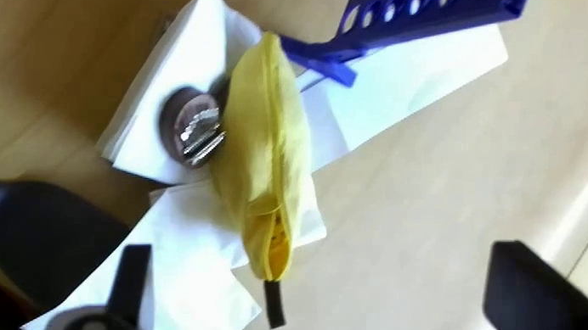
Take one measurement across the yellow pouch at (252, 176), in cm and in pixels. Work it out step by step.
True size: about 8.1 cm
Endpoints: (211, 169), (305, 186)
Size in pixels = sqrt((305 - 211)^2 + (186 - 169)^2) = 96 px
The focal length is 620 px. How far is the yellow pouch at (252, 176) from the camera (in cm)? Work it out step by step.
Distance from the camera = focal length * true size / size in pixels = 620 * 8.1 / 96 = 52.3 cm
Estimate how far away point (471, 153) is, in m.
0.657
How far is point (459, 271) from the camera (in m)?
0.666
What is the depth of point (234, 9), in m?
0.563
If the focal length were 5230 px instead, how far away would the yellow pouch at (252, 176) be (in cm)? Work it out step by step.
Distance from the camera = focal length * true size / size in pixels = 5230 * 8.1 / 96 = 441.3 cm
